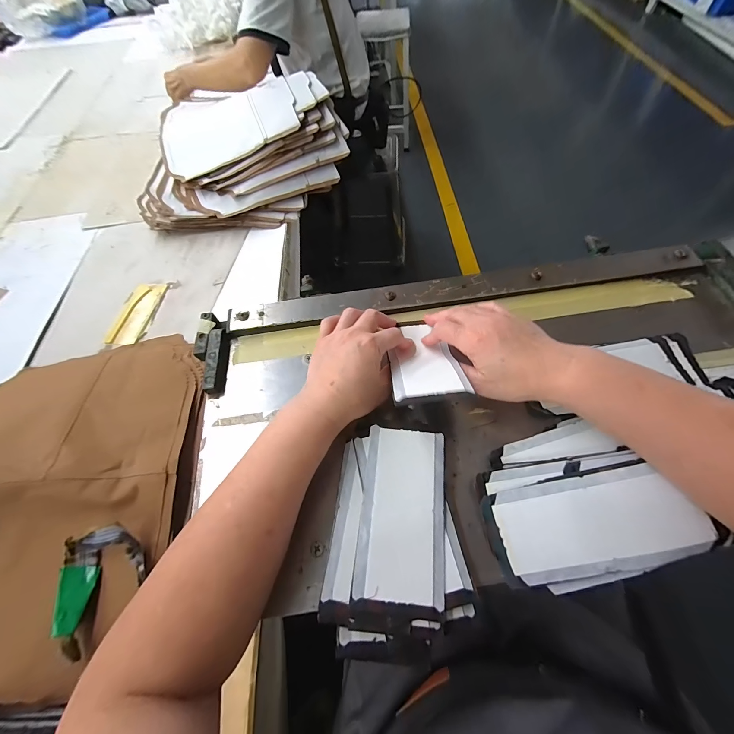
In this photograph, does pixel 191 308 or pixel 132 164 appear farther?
pixel 132 164

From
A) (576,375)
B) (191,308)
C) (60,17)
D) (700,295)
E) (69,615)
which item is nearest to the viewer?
(576,375)

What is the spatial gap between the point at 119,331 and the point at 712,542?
816mm

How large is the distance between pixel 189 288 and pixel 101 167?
2.408 feet

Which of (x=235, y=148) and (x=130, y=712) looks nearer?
(x=130, y=712)

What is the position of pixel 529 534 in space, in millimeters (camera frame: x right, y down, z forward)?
(131, 135, 253)

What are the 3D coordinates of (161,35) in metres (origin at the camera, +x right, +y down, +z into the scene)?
(-0.850, -1.373, 1.295)

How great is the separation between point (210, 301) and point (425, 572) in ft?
1.839

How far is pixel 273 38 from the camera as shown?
32.41 inches

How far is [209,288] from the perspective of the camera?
23.91 inches

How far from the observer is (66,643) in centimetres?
31.0

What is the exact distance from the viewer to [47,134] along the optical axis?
1.038 m

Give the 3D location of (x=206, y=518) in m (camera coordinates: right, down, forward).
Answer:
(-0.114, 0.108, 0.223)

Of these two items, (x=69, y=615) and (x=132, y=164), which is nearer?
(x=69, y=615)

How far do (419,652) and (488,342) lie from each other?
0.812 ft

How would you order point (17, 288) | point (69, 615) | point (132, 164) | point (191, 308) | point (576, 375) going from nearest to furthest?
point (576, 375)
point (69, 615)
point (191, 308)
point (17, 288)
point (132, 164)

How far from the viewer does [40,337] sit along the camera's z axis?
1.943 feet

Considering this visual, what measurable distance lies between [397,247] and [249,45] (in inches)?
35.60

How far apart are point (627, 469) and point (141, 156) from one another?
4.649 feet

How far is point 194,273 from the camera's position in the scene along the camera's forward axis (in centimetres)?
63.2

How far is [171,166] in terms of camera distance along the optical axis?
0.707 metres

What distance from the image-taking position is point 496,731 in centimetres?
21.5

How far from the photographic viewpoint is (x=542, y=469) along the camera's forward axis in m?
0.272
